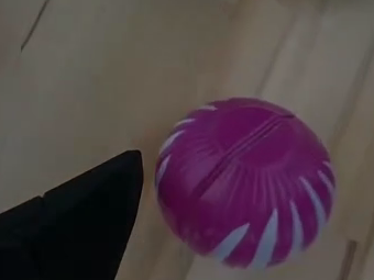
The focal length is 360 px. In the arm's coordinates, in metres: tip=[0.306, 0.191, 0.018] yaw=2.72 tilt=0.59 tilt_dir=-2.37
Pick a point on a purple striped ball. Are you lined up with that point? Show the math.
Purple striped ball: pixel (246, 181)
Going straight down, the gripper lands at: (268, 172)
Gap right in the image ≈ -0.011 m
Gap up in the image ≈ -0.003 m
Image right, in the arm's axes = (cos(yaw), sin(yaw)) = (cos(2.72), sin(2.72)) = (-0.912, 0.409)
Image up, in the arm's axes = (-sin(yaw), cos(yaw)) = (-0.409, -0.912)
Move = gap right × image right + gap up × image up = -0.011 × (-0.912, 0.409) + (-0.003) × (-0.409, -0.912) = (0.011, -0.002) m
Target = tip + move = (0.306, 0.191) + (0.011, -0.002) = (0.317, 0.189) m
Distance to move = √(0.011² + (-0.002)²) = 0.011 m
Lined up (within 0.02 m)? 0.011 < 0.02, so yes
